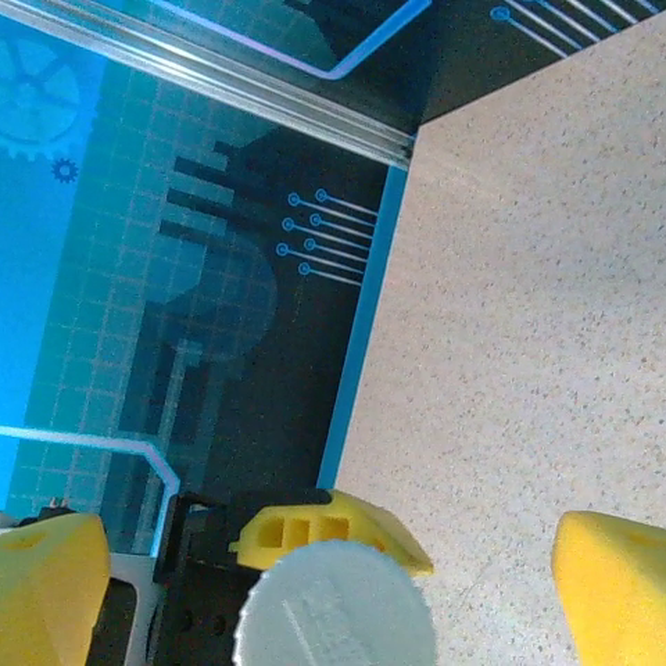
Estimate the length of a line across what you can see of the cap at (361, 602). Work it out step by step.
True size ~ 3.9 cm
Endpoints: (246, 602), (425, 602)
Size in the image = 425 - 246 = 179 px
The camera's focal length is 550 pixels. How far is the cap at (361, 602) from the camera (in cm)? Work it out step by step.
Distance from the camera = focal length * true size / size in the image = 550 * 3.9 / 179 = 12.0 cm
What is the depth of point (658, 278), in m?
0.386
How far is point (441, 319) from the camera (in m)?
0.612
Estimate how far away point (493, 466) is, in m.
0.492
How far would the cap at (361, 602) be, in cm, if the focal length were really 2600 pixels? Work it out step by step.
Distance from the camera = focal length * true size / size in the image = 2600 * 3.9 / 179 = 56.6 cm
